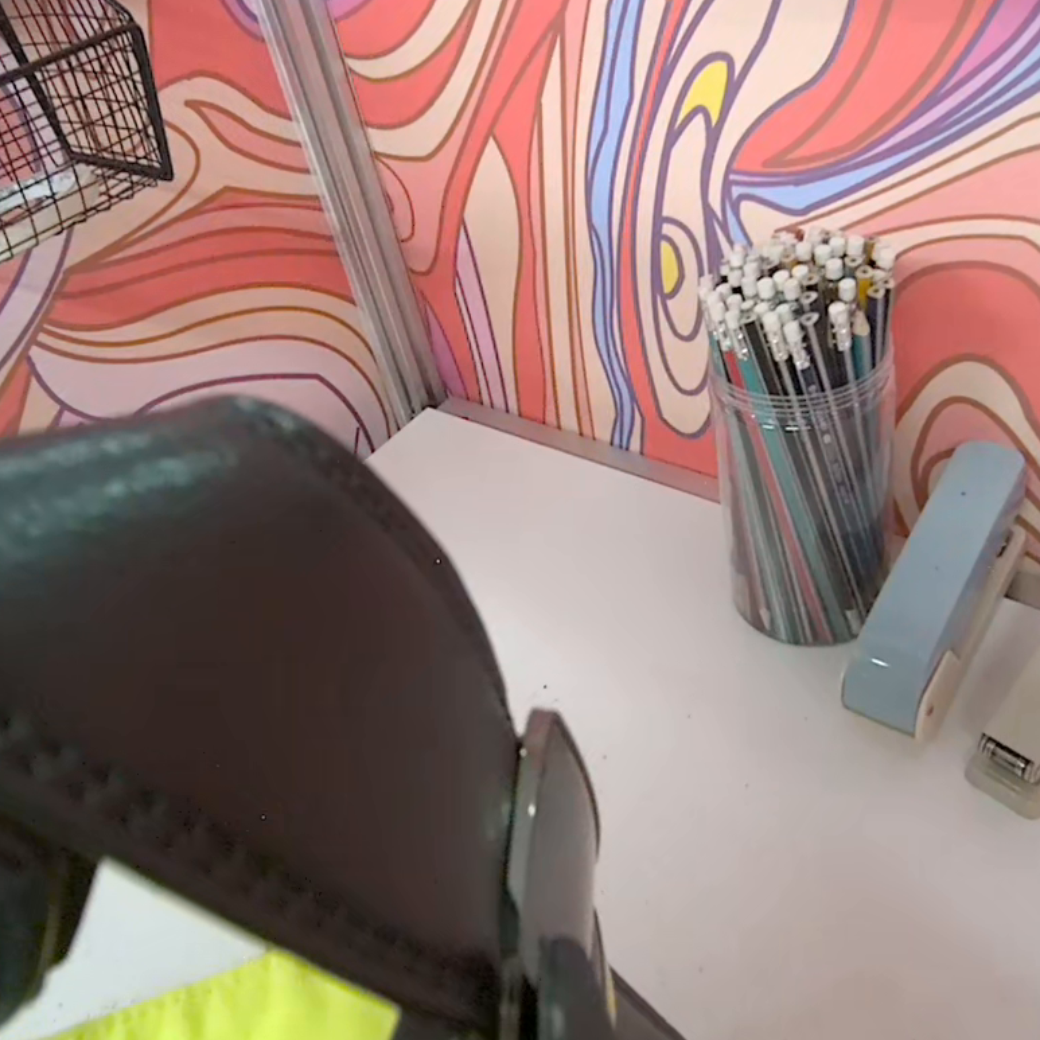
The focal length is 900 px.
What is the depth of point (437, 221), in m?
0.692
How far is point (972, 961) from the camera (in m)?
0.357
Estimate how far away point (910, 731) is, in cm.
42.5
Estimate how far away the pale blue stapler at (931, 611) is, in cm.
44.9
